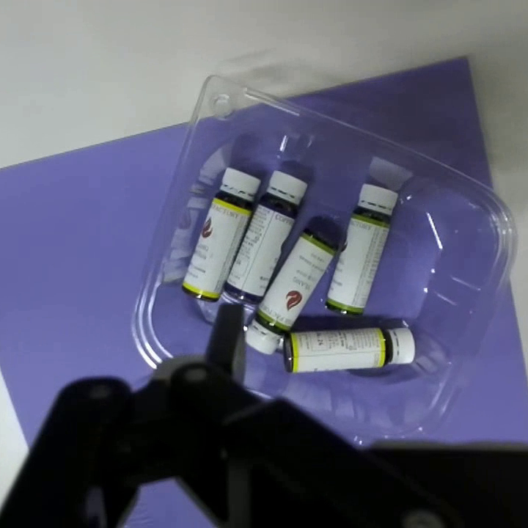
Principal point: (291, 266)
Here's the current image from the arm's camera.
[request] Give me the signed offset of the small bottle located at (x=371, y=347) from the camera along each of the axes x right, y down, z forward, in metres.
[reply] (0.049, 0.049, 0.327)
